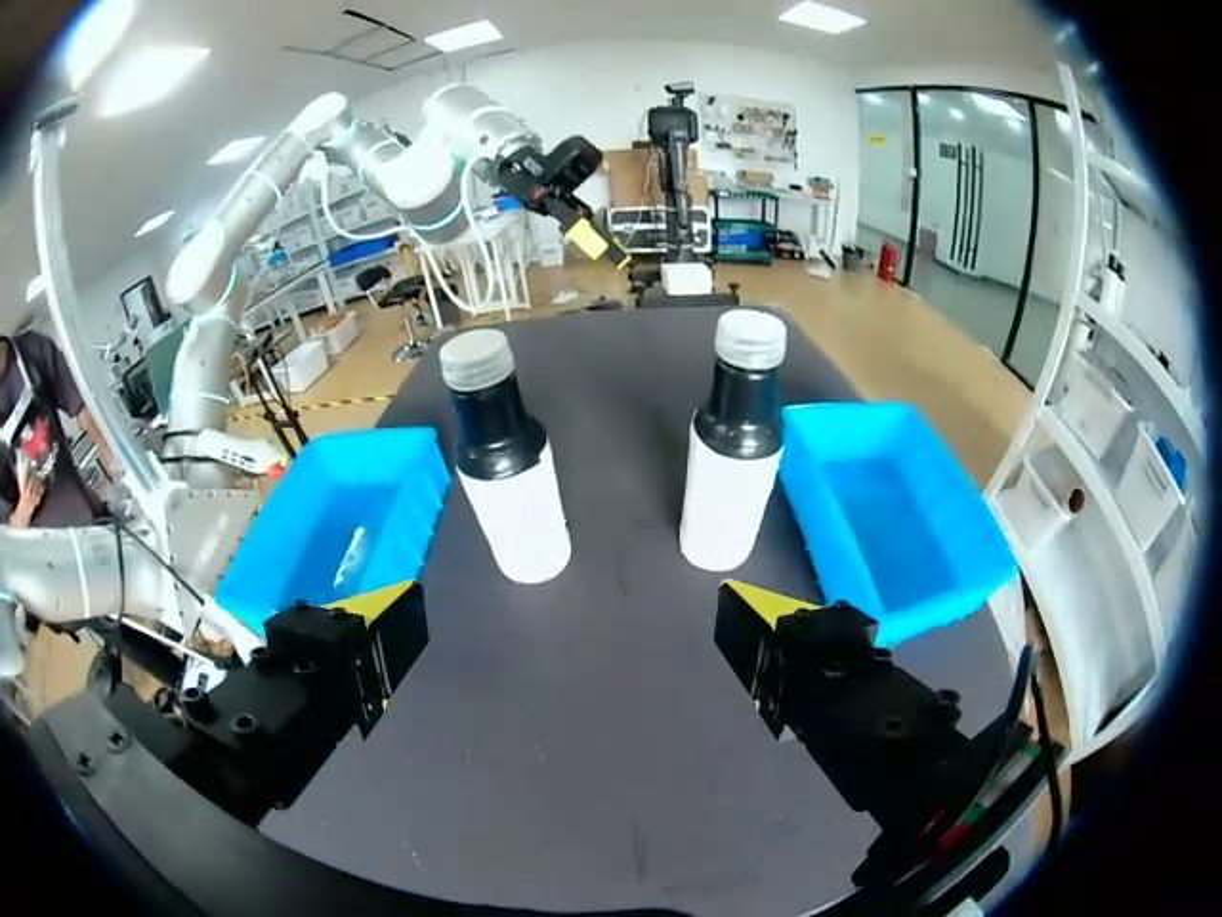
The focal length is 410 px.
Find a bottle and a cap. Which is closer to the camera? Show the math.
Bottle: at (503, 453), depth ≈ 23.0 cm
Cap: at (749, 342), depth ≈ 19.4 cm
Comparison: 19.4 < 23.0
Answer: cap
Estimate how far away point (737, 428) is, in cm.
22.4
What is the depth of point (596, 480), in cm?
40.2
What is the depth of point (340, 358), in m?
2.70
